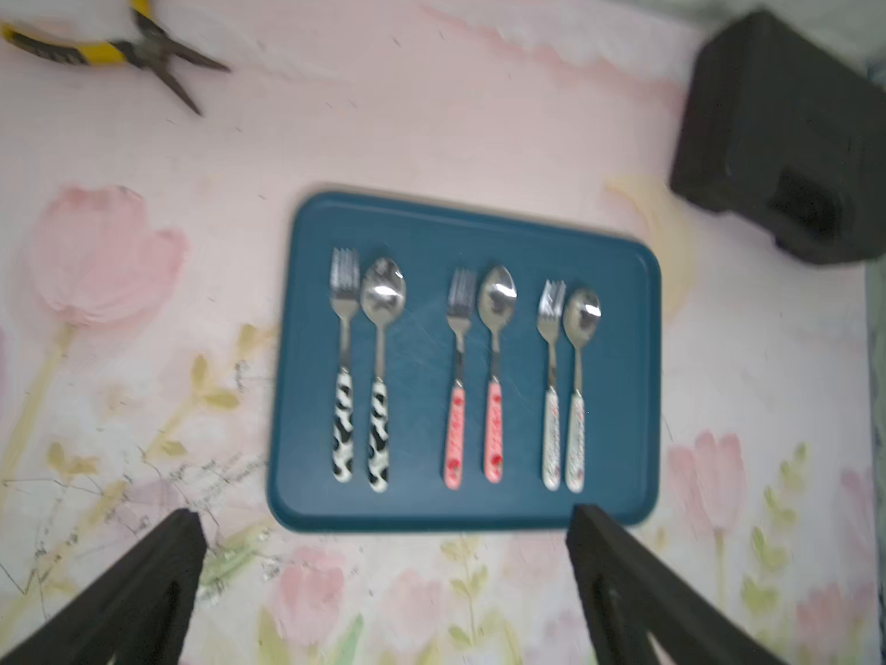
[request] Can you see if the fork at (344, 260) is left of the fingertips? Yes or no?
[reply] yes
[request] What's the remaining forward stroke to the fork at (344, 260)? Give it in inches.
[reply] 10.3 inches
[request] my fingertips and the blue tray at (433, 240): how far apart? Give it in inches.
[reply] 11.6 inches
